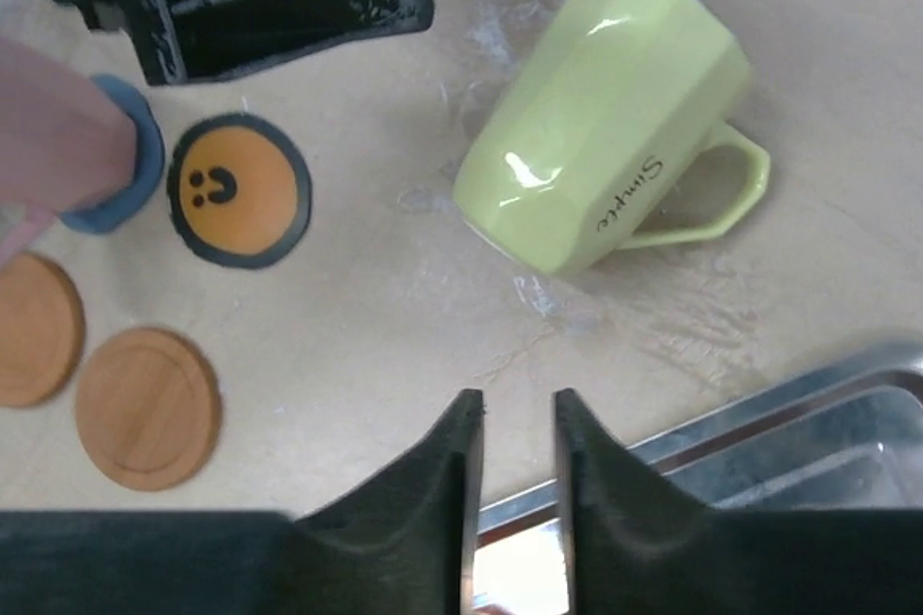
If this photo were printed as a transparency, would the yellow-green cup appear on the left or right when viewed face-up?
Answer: Right.
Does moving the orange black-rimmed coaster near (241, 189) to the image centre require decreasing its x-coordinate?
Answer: No.
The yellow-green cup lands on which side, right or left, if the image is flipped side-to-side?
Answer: Left.
